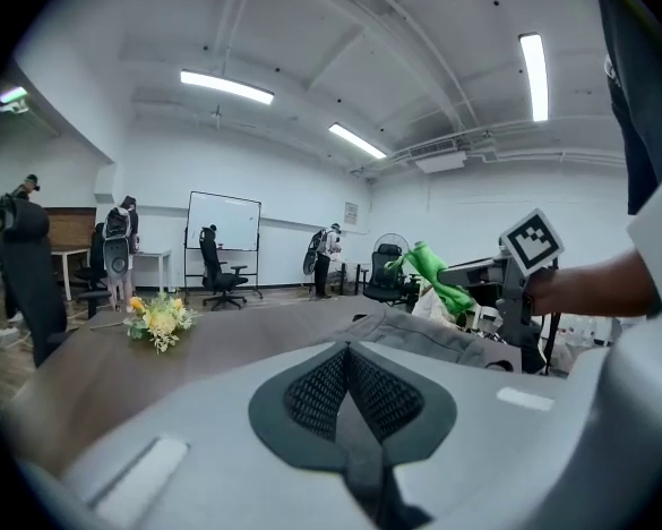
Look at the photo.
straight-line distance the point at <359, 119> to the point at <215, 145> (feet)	8
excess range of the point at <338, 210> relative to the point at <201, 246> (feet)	7
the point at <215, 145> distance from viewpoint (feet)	8
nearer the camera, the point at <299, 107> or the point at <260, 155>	point at <299, 107>
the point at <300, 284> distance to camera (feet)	12
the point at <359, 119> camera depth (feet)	8
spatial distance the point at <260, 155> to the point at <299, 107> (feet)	4
